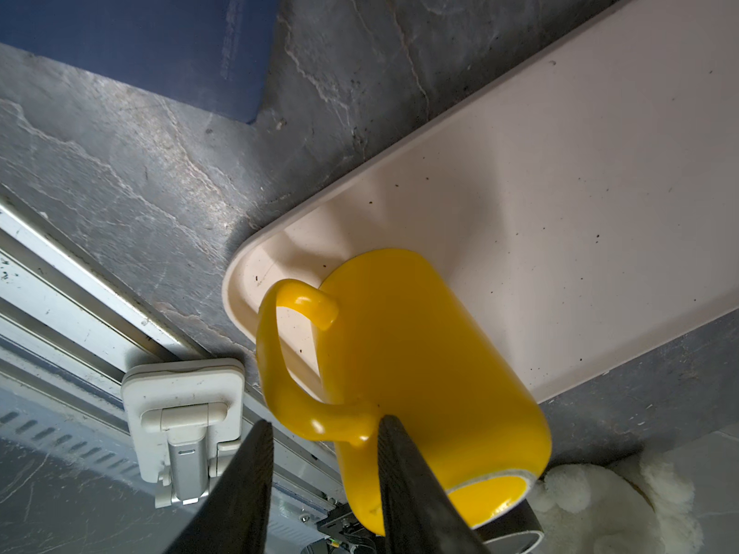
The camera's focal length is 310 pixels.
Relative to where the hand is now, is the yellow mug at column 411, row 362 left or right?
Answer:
right
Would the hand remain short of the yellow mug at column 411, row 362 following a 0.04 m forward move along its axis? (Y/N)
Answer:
N.
